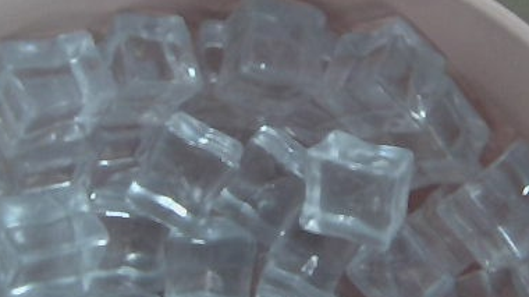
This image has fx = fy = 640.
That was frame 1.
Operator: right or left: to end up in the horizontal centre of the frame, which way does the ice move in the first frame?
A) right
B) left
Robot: B
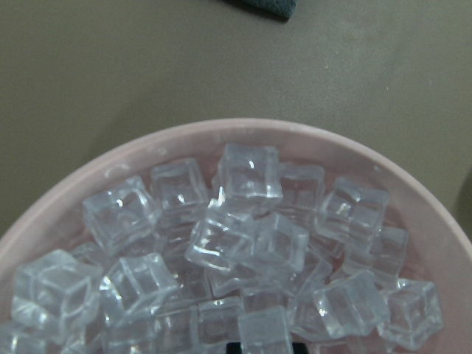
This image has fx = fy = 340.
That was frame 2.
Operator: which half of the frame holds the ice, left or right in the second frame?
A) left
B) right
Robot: A
